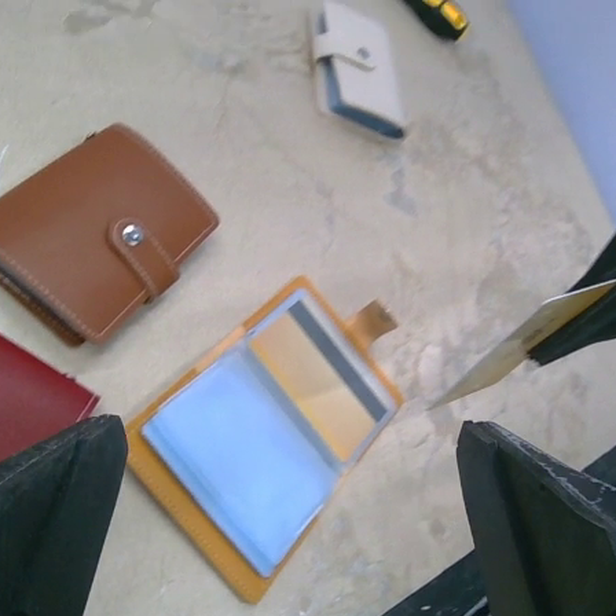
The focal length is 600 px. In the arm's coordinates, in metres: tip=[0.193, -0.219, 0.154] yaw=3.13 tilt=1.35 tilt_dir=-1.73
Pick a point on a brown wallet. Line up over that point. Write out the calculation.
Brown wallet: at (83, 239)
Spot straight below the gripper: (116, 515)
Offset right in the image ≈ -0.040 m
Offset up in the image ≈ 0.116 m
Image right, in the arm's axes = (cos(yaw), sin(yaw)) = (cos(3.13), sin(3.13)) = (-1.000, 0.012)
Image up, in the arm's axes = (-sin(yaw), cos(yaw)) = (-0.012, -1.000)
Move = offset right * image right + offset up * image up = -0.040 * (-1.000, 0.012) + 0.116 * (-0.012, -1.000) = (0.039, -0.116) m
New position = tip + move = (0.193, -0.219) + (0.039, -0.116) = (0.232, -0.335) m
Length of the move = sqrt(0.039^2 + (-0.116)^2) = 0.122 m
Lined up already (within 0.02 m)? 0.122 >= 0.02, so no
